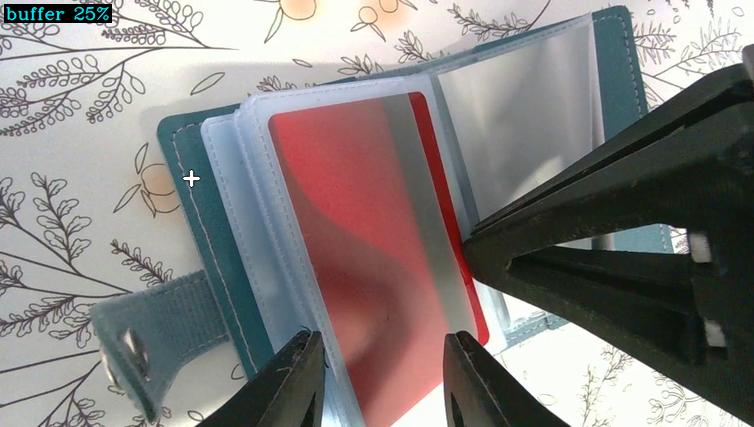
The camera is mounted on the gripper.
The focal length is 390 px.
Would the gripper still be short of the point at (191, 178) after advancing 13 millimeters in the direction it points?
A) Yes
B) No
A)
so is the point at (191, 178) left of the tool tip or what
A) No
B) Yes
B)
